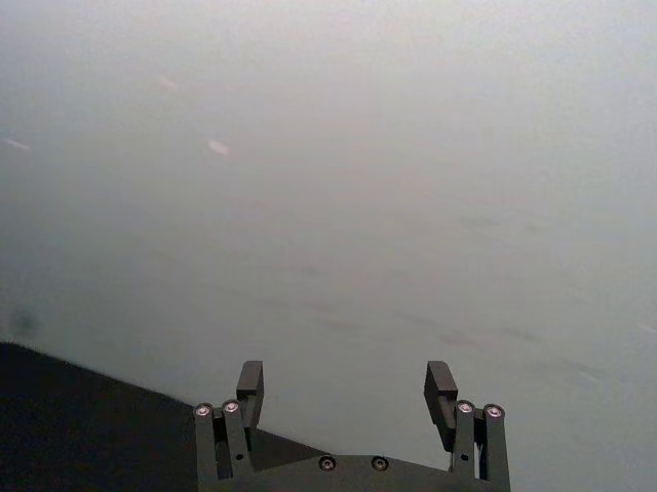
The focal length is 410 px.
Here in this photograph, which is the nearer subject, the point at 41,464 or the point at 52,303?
the point at 41,464

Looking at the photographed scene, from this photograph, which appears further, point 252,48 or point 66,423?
point 66,423

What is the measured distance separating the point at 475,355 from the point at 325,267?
179 mm

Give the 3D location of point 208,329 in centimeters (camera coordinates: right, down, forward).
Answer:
(-16.0, 11.3, 54.9)

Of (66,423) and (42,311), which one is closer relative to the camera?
(66,423)

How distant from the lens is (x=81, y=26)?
22.51 inches

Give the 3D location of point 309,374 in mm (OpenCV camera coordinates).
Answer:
(-20, 154, 485)

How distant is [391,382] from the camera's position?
0.438 metres

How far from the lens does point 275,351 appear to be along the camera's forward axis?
503 mm

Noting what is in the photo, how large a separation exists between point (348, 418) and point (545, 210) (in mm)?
309

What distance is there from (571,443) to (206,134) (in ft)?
1.667

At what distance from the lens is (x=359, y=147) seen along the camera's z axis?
414 millimetres

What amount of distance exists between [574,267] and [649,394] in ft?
0.392

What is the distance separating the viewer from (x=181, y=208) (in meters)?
0.540

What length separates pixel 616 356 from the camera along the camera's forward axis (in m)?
0.339

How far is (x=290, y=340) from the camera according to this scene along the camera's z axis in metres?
0.490

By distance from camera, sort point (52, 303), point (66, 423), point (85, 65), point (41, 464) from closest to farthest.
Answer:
point (41, 464) < point (66, 423) < point (85, 65) < point (52, 303)

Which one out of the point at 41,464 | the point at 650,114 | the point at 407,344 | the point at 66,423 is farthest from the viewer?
the point at 66,423

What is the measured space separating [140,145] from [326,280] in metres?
0.330

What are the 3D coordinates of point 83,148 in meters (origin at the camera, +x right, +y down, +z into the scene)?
(-0.369, -0.150, 0.611)

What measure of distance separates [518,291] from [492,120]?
15.6cm

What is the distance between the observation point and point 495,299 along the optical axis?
37.7cm

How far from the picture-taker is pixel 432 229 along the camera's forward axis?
39.3 cm
